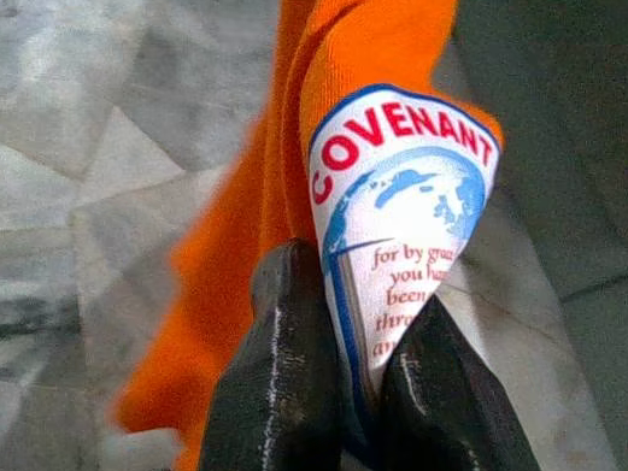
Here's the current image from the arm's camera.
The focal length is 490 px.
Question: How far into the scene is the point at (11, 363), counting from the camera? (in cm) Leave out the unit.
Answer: 61.3

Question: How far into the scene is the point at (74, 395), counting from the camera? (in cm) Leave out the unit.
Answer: 61.0

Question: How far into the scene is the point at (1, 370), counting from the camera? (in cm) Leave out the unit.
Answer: 60.7

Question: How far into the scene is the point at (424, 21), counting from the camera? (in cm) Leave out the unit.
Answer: 11.4

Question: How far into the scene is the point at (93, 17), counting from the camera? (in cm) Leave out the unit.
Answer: 86.4

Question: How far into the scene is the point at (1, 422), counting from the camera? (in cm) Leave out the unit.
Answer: 58.4

